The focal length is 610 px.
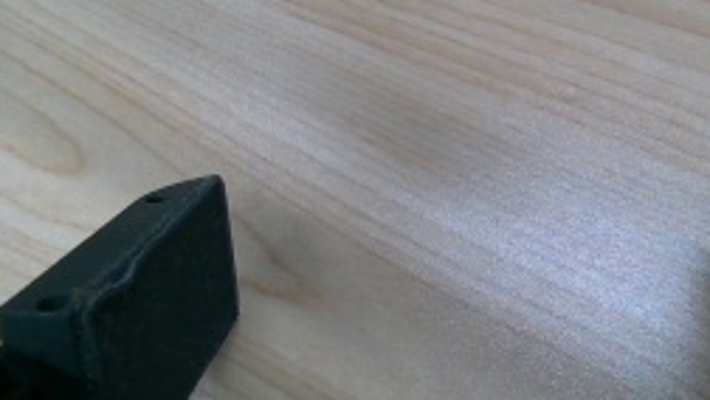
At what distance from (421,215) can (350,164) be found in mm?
16

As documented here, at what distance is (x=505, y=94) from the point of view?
116mm

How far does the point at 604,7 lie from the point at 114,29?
0.334 ft

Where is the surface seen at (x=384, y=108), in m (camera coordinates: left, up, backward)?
(-0.006, 0.018, -0.118)

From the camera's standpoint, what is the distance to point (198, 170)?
4.63 inches

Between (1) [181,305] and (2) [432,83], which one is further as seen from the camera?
(2) [432,83]

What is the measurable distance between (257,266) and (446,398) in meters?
0.04

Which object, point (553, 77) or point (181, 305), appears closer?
point (181, 305)

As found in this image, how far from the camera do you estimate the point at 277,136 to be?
0.388 feet

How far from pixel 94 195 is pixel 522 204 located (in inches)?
3.03

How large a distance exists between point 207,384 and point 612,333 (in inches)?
2.57

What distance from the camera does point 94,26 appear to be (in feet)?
0.44

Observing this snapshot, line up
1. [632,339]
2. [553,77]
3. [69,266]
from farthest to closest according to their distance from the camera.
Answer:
[553,77]
[632,339]
[69,266]

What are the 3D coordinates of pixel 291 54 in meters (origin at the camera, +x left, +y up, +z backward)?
(0.012, 0.029, -0.126)

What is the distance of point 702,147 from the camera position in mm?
106

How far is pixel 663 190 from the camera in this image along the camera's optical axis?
10.4 centimetres

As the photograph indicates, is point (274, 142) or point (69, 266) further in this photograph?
point (274, 142)

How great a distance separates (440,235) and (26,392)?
0.209 feet

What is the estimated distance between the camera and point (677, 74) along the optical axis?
0.11 meters

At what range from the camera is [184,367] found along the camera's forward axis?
8.2 cm

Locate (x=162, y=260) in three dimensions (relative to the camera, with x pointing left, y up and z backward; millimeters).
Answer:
(22, -7, -76)

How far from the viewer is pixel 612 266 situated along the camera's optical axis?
10.0 cm

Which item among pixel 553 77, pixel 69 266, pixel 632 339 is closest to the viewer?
pixel 69 266
